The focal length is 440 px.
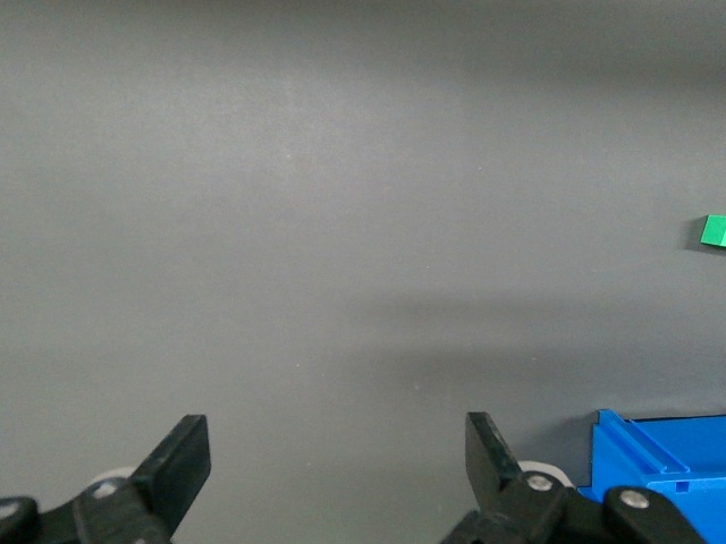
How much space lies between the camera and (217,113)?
1.721ft

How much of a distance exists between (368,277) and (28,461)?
0.531m

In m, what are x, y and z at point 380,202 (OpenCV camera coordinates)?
(0.017, -0.092, 0.543)

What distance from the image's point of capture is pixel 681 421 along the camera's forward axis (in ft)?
1.919

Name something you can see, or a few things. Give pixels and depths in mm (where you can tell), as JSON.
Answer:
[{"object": "mat", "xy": [339, 448], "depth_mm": 597}, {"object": "green cube", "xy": [712, 230]}]

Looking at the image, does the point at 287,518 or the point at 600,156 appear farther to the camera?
the point at 287,518

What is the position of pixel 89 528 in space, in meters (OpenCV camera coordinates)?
(-0.059, 0.053, 0.092)

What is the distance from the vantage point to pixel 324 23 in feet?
1.662

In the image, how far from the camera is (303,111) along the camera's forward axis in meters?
0.524

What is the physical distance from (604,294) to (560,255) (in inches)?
3.07

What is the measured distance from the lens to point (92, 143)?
1.740 feet

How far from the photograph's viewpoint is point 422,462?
23.66 inches

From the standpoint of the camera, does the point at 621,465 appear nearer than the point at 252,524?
Yes

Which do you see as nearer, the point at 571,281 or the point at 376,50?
the point at 376,50

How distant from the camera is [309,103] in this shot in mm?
523

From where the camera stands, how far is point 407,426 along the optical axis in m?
0.592

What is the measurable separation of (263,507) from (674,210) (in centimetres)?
67.0

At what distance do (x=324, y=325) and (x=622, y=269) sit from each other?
1.269 ft
